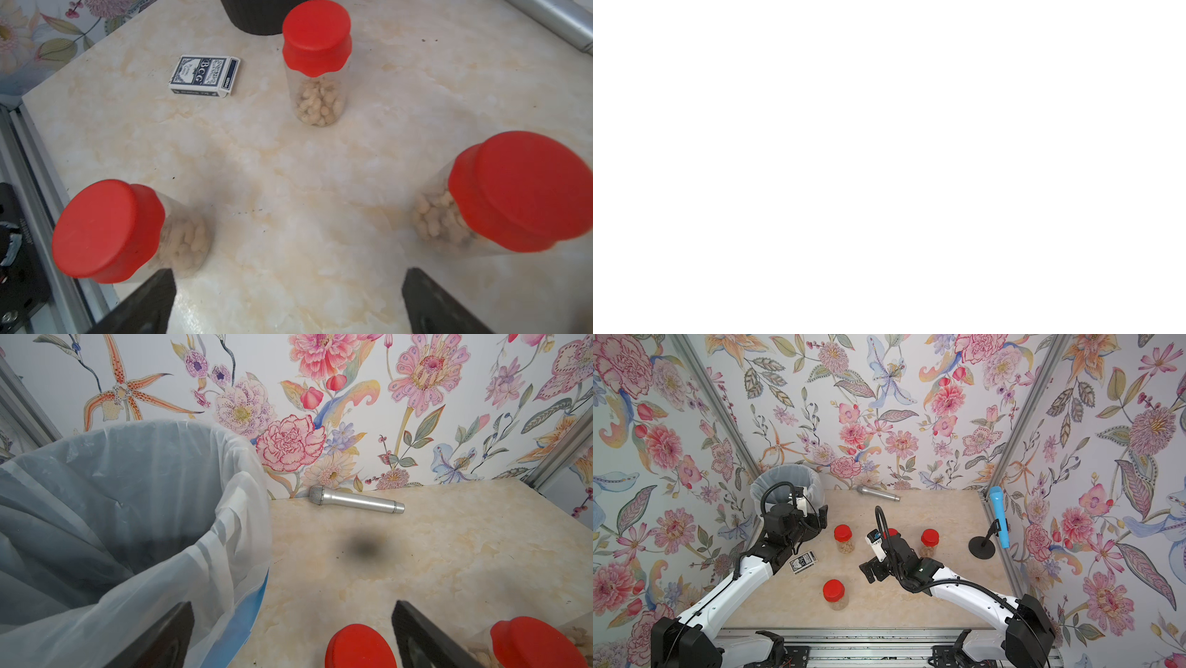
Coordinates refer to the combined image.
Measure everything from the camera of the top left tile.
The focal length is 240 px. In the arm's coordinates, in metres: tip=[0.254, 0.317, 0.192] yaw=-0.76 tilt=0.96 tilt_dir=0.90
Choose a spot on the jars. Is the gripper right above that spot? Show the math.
Jars: at (522, 193)
Where the gripper would land: (310, 287)
Error right in the image ≈ 0.133 m
Error up in the image ≈ 0.047 m
Image right, in the arm's axes = (cos(yaw), sin(yaw)) = (cos(-0.76), sin(-0.76)) = (0.725, -0.689)
Image up, in the arm's axes = (-sin(yaw), cos(yaw)) = (0.689, 0.725)
Move = error right × image right + error up × image up = 0.133 × (0.725, -0.689) + 0.047 × (0.689, 0.725) = (0.129, -0.058) m
Target = tip + move = (0.254, 0.317) + (0.129, -0.058) = (0.383, 0.259) m
Distance to move = √(0.129² + (-0.058)²) = 0.141 m
Lined up (within 0.02 m)? 0.141 ≥ 0.02, so no
